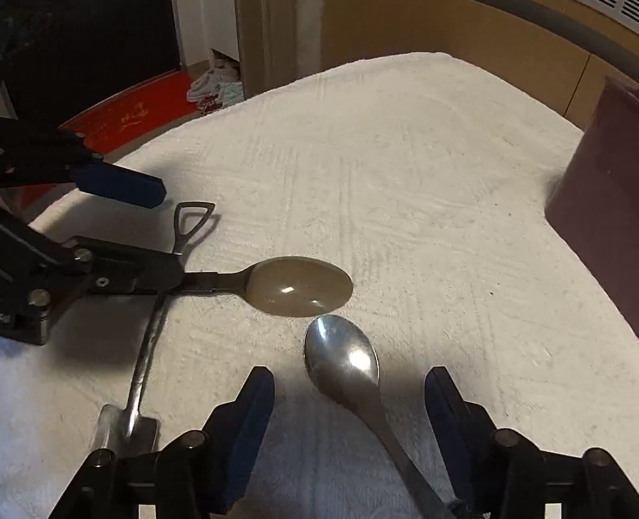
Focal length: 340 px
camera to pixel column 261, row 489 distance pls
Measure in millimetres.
Around 100 mm.
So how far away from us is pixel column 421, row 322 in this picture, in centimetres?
Around 14.1 cm.
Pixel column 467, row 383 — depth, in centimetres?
Around 12.3 cm.
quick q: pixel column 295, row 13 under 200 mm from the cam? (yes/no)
No.
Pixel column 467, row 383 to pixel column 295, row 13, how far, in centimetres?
Around 67.6 cm.
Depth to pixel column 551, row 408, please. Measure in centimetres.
Around 11.1 cm.
